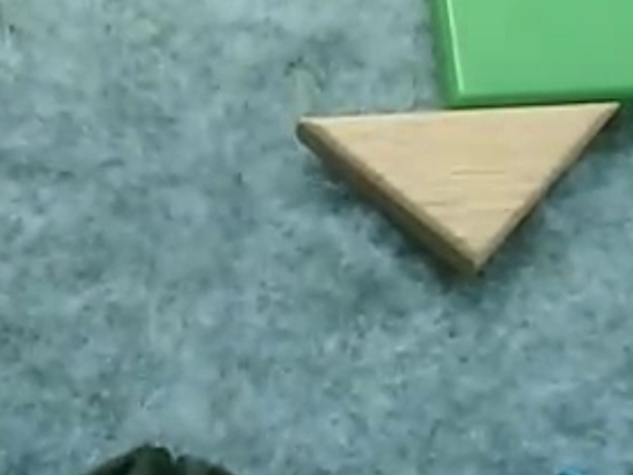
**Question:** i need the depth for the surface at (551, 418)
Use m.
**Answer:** Close to 0.154 meters.

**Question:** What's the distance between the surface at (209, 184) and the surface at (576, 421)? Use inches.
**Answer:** Somewhere around 2.6 inches.

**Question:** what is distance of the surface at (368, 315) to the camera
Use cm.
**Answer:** The depth is 15.8 centimeters.

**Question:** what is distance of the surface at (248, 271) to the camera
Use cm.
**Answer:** 15.9 centimeters or so.

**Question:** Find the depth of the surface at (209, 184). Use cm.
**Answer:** 16.3 centimeters, roughly.

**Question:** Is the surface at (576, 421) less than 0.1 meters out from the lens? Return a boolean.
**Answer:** False

